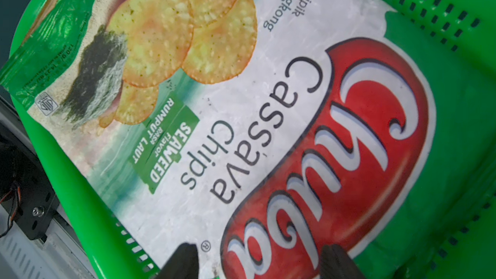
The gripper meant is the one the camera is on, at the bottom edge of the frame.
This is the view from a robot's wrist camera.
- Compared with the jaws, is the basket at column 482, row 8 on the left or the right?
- Right.
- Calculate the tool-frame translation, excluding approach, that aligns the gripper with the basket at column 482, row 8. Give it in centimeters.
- 11.9 cm right and 7.1 cm up.
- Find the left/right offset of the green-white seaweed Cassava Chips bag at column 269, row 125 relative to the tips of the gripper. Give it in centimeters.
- 0.8 cm right.
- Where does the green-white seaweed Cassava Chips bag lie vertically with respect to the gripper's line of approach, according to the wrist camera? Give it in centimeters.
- 1.9 cm up.
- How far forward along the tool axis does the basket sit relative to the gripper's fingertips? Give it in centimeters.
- ~8.3 cm.
